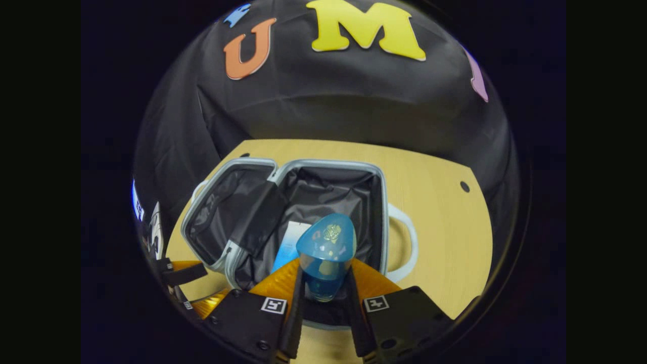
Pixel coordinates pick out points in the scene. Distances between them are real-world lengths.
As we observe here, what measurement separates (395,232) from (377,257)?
122 millimetres

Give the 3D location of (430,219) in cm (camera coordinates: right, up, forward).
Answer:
(23.9, -9.0, 29.6)

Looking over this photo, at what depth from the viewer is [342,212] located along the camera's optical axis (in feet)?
0.99

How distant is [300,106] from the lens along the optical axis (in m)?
0.53

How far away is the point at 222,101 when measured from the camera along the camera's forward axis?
58.5 centimetres

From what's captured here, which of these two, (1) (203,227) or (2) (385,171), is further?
(2) (385,171)

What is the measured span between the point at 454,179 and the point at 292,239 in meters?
0.49

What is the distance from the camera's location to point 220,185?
1.252 ft

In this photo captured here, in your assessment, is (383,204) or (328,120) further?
(328,120)

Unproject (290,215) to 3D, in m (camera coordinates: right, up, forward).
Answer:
(-0.069, -0.070, 0.306)

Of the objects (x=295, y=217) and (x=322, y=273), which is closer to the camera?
(x=322, y=273)

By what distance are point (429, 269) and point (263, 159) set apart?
486 mm

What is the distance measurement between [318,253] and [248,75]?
0.75m

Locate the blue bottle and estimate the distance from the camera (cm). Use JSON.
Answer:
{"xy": [326, 253], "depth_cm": 8.6}

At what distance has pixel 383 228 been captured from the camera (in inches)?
8.31

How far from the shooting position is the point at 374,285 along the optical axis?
3.24 inches

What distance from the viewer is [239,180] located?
15.40 inches

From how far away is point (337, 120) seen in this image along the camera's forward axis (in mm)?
524
